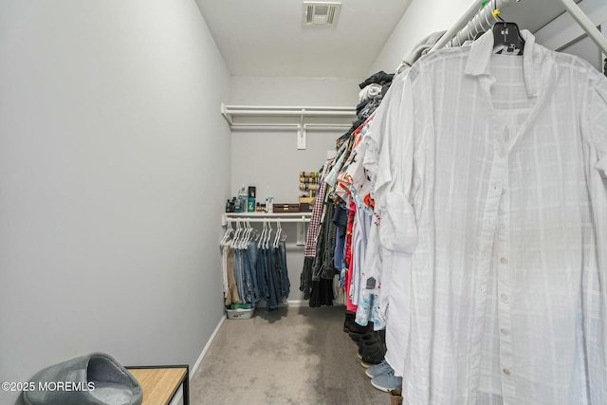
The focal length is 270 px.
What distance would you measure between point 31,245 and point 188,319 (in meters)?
1.26

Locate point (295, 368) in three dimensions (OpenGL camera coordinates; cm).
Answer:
(-6, -119, -193)

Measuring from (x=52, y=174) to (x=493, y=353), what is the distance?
1.40 m

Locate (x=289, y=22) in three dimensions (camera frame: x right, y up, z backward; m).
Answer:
(-0.11, 1.42, -2.13)

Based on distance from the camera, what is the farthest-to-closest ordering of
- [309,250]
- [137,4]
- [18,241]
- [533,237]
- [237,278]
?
[237,278] > [309,250] > [137,4] > [533,237] > [18,241]

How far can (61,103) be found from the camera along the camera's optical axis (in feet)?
2.64

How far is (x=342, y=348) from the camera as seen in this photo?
86.3 inches

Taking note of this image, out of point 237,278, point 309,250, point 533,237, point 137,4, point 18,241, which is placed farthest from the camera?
point 237,278

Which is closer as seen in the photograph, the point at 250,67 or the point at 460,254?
the point at 460,254

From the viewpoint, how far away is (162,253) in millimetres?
1438

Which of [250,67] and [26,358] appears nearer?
[26,358]

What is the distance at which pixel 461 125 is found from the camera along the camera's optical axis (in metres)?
0.83

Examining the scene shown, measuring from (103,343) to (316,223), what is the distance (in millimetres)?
1325

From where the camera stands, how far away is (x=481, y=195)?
0.82 metres

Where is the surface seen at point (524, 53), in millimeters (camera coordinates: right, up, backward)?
(665, 449, -814)

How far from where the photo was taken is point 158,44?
142 centimetres

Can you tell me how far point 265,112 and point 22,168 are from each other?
7.68 ft

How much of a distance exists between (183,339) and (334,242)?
1126 millimetres

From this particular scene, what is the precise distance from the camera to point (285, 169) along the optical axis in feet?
10.2

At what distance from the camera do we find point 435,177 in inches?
32.2

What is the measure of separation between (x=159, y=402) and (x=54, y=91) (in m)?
0.93

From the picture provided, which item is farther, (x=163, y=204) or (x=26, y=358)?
(x=163, y=204)

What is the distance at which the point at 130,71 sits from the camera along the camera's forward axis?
116 centimetres
